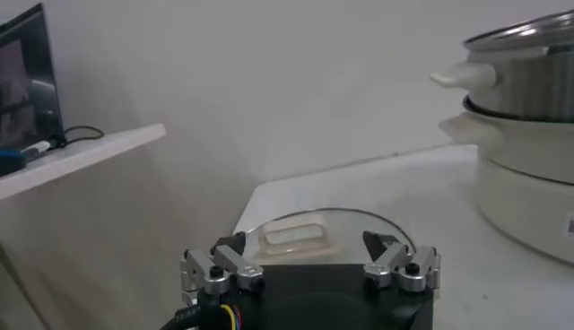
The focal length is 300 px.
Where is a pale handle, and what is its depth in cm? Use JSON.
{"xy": [293, 226], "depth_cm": 35.8}
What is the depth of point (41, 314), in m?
0.862
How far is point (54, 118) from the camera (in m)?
0.555
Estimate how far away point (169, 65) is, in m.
0.634
